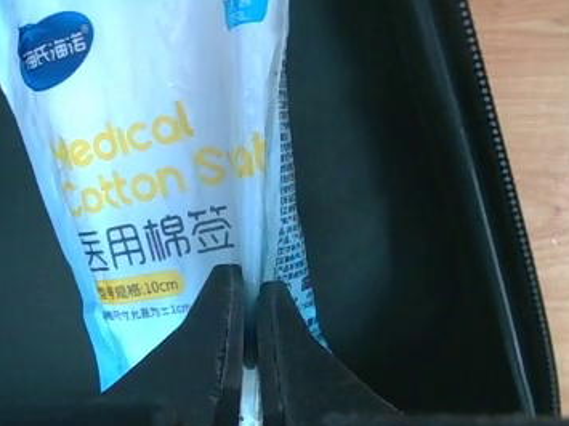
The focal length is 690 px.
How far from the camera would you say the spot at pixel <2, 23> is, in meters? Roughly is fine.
About 0.15 meters from the camera.

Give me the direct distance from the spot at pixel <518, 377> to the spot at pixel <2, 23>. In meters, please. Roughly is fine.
It's about 0.14 meters.

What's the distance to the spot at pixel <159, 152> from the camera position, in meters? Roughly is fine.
0.15 meters from the camera.

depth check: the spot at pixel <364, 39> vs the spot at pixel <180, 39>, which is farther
The spot at pixel <364, 39>.

